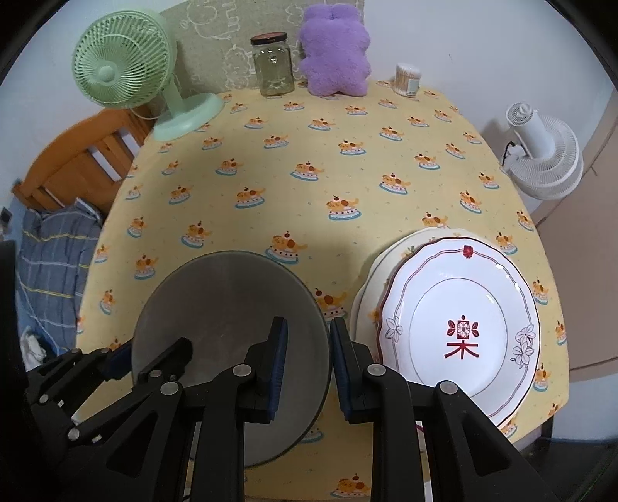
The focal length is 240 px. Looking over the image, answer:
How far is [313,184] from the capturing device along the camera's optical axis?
286mm

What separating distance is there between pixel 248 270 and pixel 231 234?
0.135m

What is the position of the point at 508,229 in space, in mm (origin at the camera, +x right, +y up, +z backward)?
(282, 49, -243)

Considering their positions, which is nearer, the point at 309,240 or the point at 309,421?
the point at 309,421

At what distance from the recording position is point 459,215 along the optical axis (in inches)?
10.03

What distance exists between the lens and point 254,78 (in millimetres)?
425

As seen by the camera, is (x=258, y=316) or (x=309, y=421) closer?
(x=309, y=421)

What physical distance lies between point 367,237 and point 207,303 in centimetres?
17.5

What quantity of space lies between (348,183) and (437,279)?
0.529ft

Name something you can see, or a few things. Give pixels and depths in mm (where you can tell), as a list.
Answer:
- small cotton-swab tub [407, 79]: 349 mm
- purple plush toy [334, 50]
- cream plate [370, 293]: 183 mm
- green desk fan [127, 77]
- glass jar [272, 63]
- white floor fan [544, 154]

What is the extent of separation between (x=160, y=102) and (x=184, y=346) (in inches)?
24.89

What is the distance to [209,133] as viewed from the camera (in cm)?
35.9

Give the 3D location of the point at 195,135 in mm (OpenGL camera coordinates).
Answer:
(-209, 243, -363)

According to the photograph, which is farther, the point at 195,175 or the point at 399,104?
the point at 399,104

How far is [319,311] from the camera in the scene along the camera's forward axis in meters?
0.117

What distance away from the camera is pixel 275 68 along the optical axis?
337 millimetres

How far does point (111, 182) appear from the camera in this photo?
0.609 meters

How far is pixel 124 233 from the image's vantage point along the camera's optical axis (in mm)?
280
